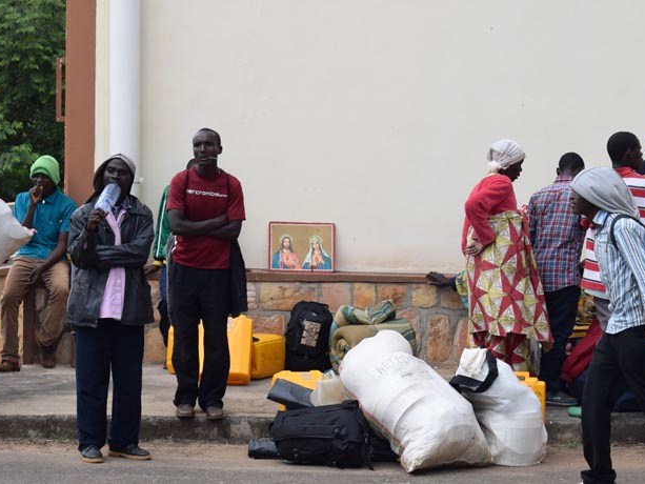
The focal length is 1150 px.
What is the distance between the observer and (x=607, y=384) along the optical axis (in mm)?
5892

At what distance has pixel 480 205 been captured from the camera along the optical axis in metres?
8.07

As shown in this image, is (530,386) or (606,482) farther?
(530,386)

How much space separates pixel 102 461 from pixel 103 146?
374 cm

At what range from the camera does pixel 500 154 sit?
822 cm

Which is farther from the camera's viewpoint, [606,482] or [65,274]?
[65,274]

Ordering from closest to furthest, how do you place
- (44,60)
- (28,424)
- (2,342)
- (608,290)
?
(608,290) < (28,424) < (2,342) < (44,60)

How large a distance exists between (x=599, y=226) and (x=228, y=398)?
338cm

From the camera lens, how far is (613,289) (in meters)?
5.83

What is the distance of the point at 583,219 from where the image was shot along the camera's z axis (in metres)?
8.12

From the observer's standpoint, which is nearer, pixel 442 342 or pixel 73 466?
pixel 73 466

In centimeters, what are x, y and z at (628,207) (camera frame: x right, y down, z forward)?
(156, -17, 592)

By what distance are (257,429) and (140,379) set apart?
1.05 m

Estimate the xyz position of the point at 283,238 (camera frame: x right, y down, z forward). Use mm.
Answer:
(-332, -31, 9791)

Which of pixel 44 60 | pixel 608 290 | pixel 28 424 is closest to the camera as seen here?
pixel 608 290

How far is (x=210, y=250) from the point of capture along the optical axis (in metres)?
7.48

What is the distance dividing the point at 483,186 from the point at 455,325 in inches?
73.9

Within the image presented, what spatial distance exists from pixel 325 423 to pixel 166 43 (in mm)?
4223

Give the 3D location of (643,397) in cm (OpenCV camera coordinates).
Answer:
(161, 78, 581)

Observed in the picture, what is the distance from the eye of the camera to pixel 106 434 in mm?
7105

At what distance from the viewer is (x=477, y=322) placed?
8223 mm

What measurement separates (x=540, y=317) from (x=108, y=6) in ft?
14.9

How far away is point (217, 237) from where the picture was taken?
745cm
